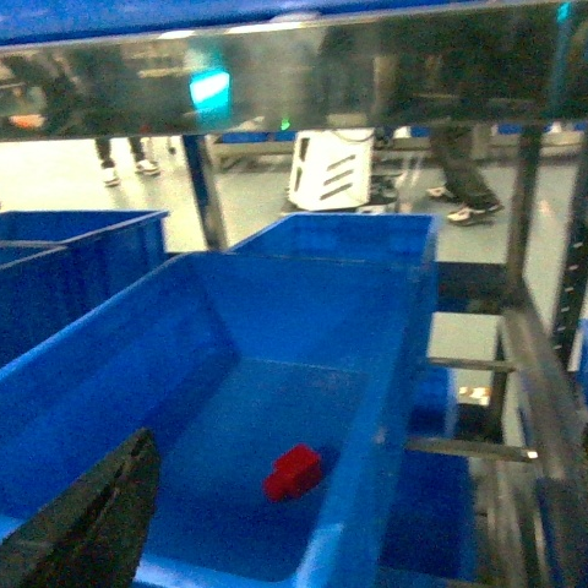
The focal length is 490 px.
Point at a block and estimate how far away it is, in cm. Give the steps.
Pixel: (293, 473)
Edge pixels: (269, 499), (317, 452)
Size in the image = sqrt((317 - 269)^2 + (499 - 452)^2) = 67 px
Physical size: about 6.4 cm
Depth = focal length * physical size / size in the image = 490 * 6.4 / 67 = 46.8 cm
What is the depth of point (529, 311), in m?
0.830
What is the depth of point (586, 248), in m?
0.917
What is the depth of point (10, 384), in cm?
41.9
